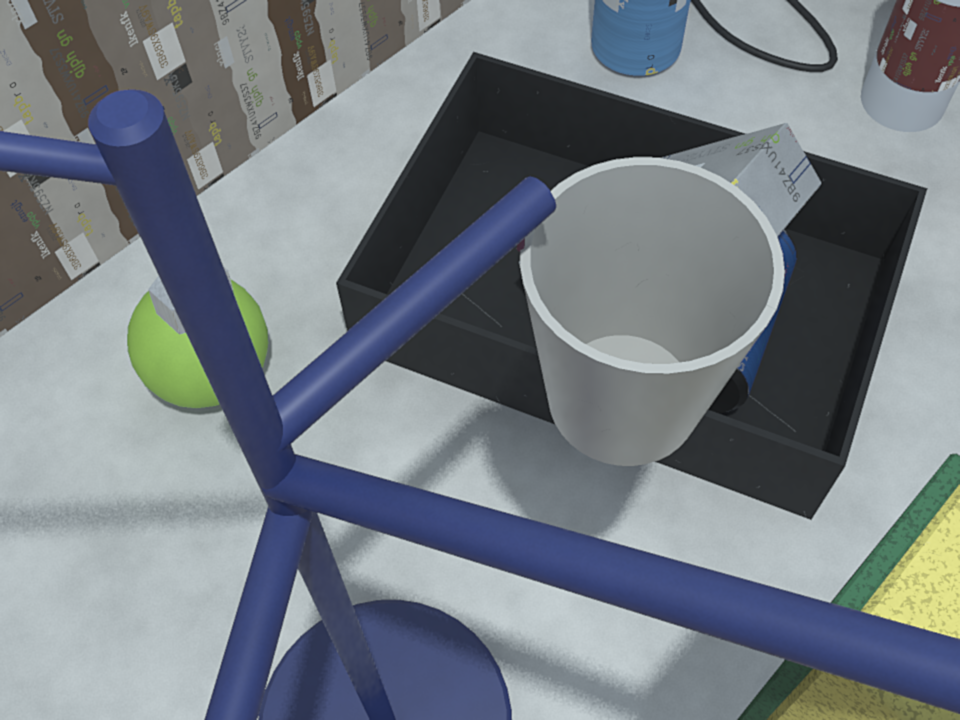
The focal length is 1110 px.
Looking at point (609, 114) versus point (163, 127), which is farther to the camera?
point (609, 114)

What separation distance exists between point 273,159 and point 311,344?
15.8 centimetres

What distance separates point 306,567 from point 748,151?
354 millimetres

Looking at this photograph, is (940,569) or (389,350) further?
(389,350)

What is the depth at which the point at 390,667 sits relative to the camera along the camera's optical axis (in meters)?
0.60

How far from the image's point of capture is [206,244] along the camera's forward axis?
213 millimetres

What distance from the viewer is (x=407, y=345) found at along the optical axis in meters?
0.68

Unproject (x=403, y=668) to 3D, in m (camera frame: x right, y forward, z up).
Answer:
(-0.041, 0.596, -0.165)

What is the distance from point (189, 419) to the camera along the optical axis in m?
0.69

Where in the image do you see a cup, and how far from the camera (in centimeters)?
[646, 301], 40.1 centimeters

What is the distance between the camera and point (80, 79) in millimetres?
955

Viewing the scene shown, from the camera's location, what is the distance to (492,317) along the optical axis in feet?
2.36

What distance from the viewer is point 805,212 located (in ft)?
2.39

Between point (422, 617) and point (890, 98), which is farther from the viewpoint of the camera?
point (890, 98)

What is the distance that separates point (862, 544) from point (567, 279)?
0.35 m

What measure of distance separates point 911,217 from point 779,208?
0.12 meters

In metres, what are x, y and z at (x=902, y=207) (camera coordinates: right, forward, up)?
(0.262, 0.690, 0.094)

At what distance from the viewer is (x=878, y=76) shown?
77.6 centimetres
